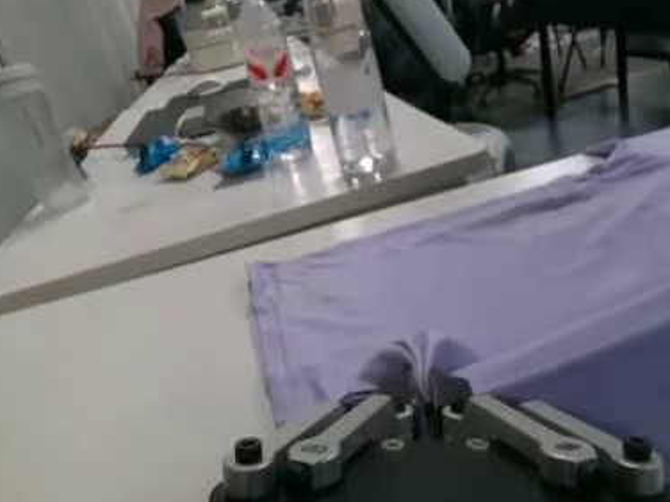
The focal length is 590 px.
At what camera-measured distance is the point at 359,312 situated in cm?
39.1

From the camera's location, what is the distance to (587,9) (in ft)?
8.275

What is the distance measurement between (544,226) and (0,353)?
1.434ft

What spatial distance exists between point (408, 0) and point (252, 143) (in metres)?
1.502

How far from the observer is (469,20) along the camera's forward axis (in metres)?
3.646

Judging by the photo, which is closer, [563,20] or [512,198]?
[512,198]

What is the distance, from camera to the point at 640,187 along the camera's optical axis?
1.484 ft

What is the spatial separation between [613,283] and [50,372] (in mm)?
390

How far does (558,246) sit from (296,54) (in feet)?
5.582

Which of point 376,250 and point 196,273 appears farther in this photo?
point 196,273

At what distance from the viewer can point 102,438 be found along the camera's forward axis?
1.163ft

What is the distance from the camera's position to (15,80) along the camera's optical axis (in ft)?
2.582

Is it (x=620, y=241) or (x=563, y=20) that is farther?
(x=563, y=20)

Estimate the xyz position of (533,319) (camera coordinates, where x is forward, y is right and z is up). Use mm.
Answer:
(338, 117, -40)

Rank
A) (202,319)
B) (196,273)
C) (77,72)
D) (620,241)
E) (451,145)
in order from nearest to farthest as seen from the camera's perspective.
(620,241) → (202,319) → (196,273) → (451,145) → (77,72)

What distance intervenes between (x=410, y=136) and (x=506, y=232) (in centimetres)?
33.6

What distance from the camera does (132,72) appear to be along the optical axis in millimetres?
5105

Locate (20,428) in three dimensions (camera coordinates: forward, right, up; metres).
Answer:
(0.386, -0.196, -0.111)

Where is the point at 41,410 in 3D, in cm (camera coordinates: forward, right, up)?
(39.8, -18.9, -10.3)

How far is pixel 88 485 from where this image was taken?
1.056ft

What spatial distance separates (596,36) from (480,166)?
4.166m

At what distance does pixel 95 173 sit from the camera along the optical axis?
1015 mm

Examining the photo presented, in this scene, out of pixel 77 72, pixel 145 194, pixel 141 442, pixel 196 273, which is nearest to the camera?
pixel 141 442
